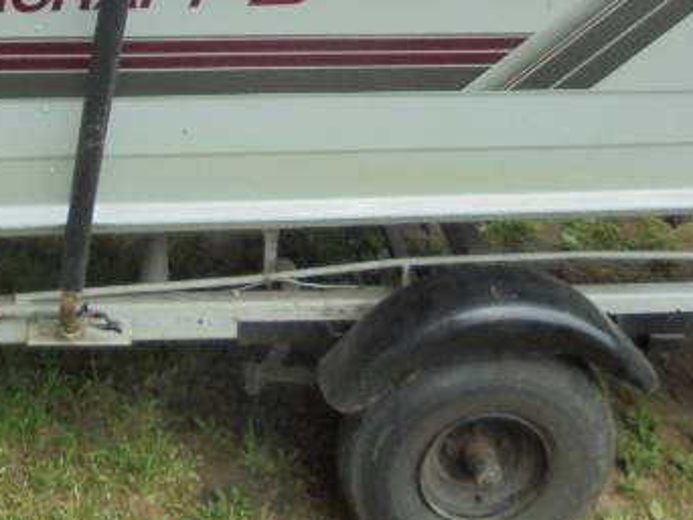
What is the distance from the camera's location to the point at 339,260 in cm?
369

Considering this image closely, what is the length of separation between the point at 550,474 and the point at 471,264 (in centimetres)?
51

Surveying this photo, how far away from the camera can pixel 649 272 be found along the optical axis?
3.95m

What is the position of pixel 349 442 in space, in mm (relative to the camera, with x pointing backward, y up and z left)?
(-2717, -396, -5)

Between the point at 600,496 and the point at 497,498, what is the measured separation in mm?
330

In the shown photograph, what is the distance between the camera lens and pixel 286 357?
2.94 meters

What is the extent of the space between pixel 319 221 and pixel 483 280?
14.6 inches

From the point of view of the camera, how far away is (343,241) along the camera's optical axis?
379 cm

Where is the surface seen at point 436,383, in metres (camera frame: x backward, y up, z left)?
(-2.61, -0.26, -0.19)

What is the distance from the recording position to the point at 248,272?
365 cm

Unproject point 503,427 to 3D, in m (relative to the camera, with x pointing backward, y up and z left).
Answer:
(-2.80, -0.37, -0.35)

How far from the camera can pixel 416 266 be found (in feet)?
9.00

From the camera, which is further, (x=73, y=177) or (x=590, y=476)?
(x=590, y=476)

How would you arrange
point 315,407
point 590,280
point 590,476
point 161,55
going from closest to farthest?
1. point 161,55
2. point 590,476
3. point 315,407
4. point 590,280

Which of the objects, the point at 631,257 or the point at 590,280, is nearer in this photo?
the point at 631,257

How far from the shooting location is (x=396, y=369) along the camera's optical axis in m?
2.56

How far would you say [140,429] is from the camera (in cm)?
313

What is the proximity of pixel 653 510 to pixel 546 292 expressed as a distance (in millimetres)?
780

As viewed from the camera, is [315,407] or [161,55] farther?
[315,407]

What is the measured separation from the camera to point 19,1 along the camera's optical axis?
7.22ft

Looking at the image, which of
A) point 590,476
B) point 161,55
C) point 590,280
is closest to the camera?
point 161,55

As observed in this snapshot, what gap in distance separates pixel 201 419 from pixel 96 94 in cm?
125

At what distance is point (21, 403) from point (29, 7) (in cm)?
127
